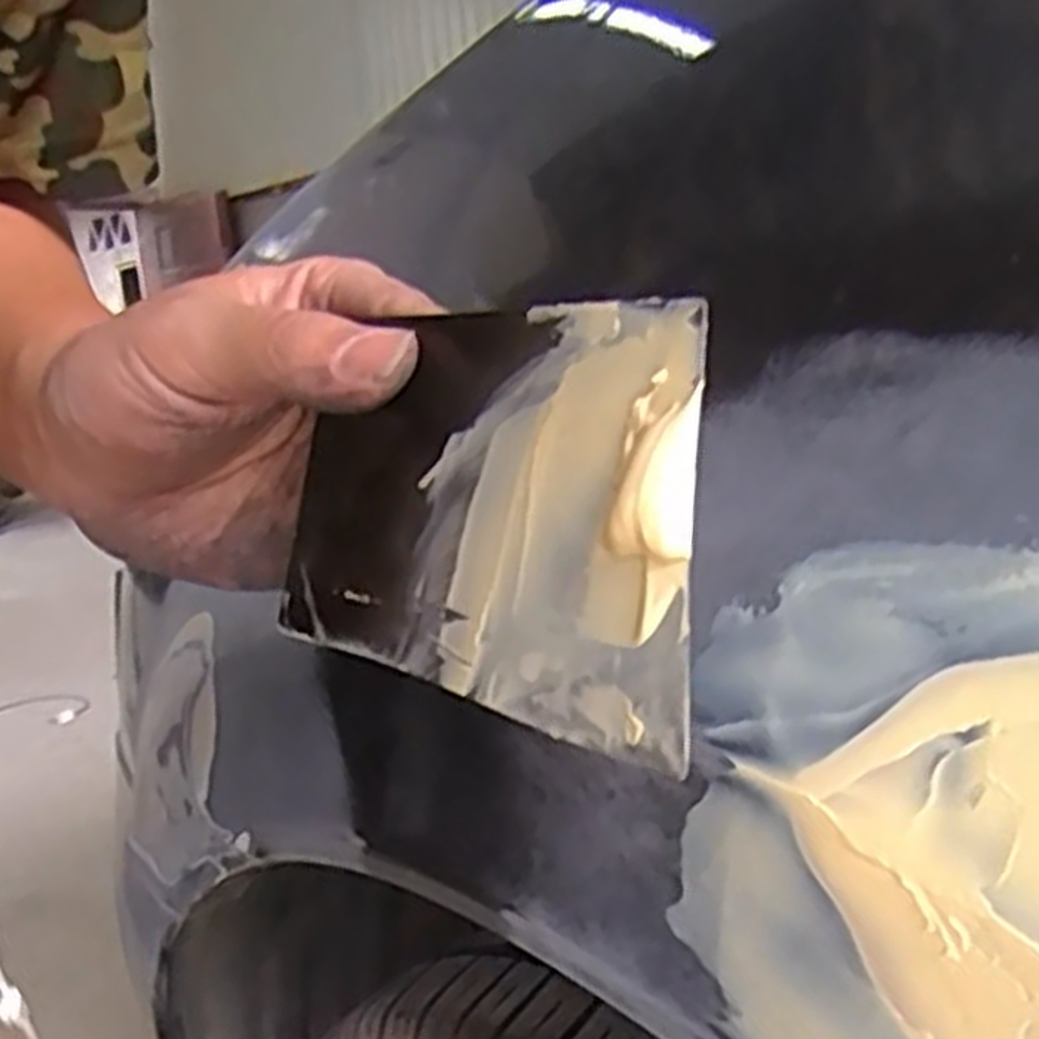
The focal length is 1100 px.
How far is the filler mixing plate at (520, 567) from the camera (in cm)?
21.4
